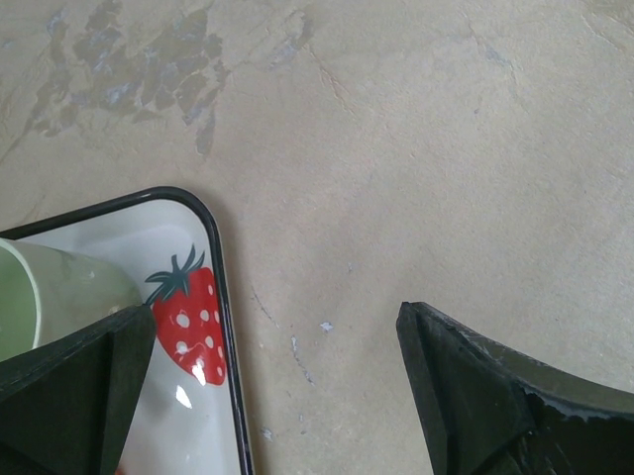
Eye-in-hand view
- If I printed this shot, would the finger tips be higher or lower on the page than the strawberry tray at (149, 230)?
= lower
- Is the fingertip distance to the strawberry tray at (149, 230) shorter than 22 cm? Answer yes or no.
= yes
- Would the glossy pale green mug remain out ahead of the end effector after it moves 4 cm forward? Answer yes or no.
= yes
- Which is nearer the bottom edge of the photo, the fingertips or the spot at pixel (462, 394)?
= the spot at pixel (462, 394)
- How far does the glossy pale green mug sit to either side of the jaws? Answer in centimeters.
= left: 16.1
